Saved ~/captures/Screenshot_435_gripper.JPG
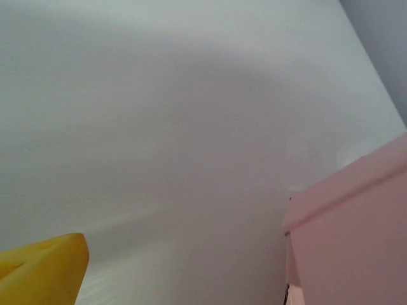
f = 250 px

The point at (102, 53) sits 202 mm from the camera.
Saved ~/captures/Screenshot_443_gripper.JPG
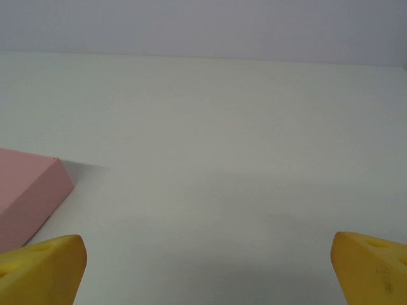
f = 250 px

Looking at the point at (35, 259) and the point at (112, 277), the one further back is the point at (112, 277).
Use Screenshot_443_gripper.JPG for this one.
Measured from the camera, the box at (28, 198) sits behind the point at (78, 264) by 111 mm.
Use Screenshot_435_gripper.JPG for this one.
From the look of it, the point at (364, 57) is 608 mm from the camera.
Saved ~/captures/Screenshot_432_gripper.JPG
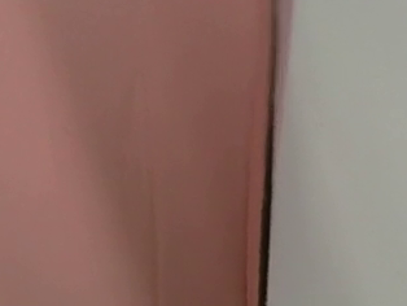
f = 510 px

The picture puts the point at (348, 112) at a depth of 273 mm.
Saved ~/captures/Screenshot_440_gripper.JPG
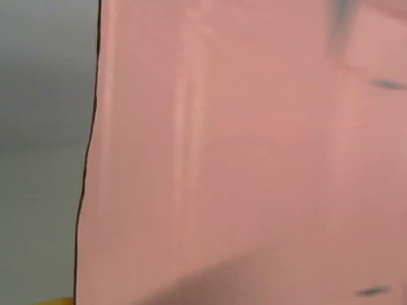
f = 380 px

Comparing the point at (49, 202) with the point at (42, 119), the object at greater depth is the point at (42, 119).
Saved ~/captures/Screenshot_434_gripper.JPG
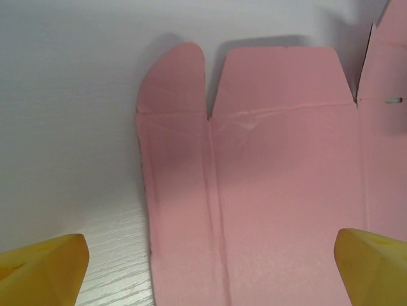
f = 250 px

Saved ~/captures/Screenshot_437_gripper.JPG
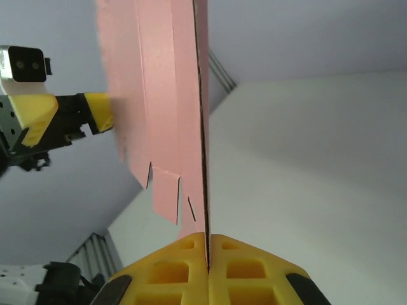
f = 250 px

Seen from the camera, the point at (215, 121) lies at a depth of 854 mm.
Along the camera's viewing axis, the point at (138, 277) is 64 mm out.
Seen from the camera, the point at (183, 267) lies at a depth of 72 mm.
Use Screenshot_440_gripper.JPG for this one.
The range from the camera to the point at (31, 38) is 576 mm.
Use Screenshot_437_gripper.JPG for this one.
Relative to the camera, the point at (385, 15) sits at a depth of 438 mm.
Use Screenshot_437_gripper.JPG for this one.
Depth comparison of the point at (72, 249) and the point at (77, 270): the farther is the point at (72, 249).
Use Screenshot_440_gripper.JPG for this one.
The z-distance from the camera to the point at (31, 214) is 537 mm.
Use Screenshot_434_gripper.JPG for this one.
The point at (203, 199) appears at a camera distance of 138 mm.
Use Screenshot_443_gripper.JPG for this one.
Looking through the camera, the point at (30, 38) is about 541 mm away.
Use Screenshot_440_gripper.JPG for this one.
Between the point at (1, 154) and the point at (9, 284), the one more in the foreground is the point at (9, 284).
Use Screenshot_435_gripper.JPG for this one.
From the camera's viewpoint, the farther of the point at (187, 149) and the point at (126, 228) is the point at (187, 149).
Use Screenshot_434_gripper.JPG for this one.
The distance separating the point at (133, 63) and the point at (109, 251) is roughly 88 mm.
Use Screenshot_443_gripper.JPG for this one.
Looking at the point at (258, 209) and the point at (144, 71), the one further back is the point at (144, 71).
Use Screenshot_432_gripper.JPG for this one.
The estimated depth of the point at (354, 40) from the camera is 280 mm.
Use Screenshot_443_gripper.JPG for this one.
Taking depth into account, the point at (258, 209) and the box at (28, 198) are 194 mm apart.
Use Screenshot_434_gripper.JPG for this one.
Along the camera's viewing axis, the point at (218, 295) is 144 mm out.
